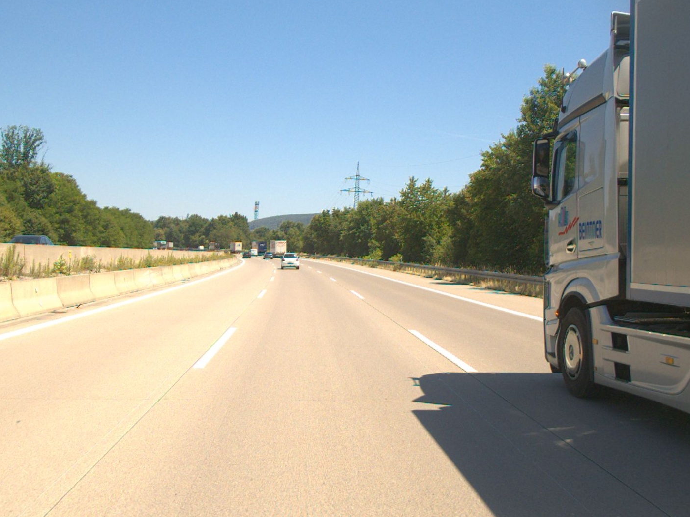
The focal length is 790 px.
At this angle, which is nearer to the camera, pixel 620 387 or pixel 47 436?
pixel 47 436

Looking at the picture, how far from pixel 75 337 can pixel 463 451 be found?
10.3 m

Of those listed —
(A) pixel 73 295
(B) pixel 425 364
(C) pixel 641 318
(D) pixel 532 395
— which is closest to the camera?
(C) pixel 641 318

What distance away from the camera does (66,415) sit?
7.57 m

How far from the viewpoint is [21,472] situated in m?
5.55

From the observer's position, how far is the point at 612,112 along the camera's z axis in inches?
330

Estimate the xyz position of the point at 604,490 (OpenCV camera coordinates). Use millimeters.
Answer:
(1757, 1496, 5446)

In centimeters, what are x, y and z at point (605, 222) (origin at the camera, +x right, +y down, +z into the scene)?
(272, -36, 836)

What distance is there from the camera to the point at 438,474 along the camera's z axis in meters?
5.65

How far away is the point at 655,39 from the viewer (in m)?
7.35

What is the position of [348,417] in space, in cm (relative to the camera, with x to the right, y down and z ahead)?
(3, 146, 769)

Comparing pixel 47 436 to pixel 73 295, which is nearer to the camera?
pixel 47 436

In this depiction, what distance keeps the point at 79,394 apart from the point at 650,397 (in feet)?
19.2

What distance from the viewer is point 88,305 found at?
2366cm

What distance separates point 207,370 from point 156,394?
6.36 ft

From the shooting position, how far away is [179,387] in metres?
9.16

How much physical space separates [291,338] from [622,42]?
27.7 ft

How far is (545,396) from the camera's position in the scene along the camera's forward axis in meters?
9.09

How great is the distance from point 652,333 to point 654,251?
2.35ft

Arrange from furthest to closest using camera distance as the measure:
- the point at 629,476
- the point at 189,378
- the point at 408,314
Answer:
the point at 408,314
the point at 189,378
the point at 629,476

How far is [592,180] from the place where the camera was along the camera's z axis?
29.0 ft

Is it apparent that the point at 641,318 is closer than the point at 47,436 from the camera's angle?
No

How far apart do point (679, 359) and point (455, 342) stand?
25.2 feet
